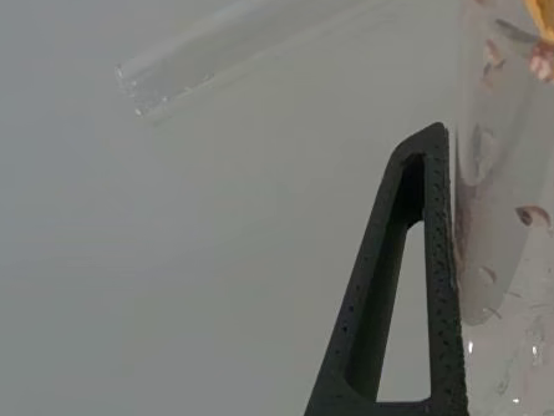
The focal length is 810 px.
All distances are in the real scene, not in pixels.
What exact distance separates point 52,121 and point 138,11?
0.244ft

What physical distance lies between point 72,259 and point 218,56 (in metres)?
0.130

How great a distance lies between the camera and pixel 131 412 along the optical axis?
1.403 ft

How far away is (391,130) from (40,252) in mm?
194

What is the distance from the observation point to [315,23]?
0.431m

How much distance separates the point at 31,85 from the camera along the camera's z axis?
46.6 cm

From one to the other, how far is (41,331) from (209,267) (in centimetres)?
9.2

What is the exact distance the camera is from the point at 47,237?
1.483ft

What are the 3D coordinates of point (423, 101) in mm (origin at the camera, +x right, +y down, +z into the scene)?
(77, -55, 411)

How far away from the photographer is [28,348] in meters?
0.447

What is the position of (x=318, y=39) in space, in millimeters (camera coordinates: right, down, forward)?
(23, -90, 430)

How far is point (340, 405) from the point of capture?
84 millimetres

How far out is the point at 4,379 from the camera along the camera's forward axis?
44.7cm

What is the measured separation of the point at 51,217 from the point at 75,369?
0.262 feet

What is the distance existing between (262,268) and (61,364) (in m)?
0.113

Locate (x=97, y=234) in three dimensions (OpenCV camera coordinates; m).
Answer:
(-0.089, 0.013, 0.446)

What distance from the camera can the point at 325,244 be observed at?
0.414 meters

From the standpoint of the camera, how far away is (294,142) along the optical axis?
1.396ft
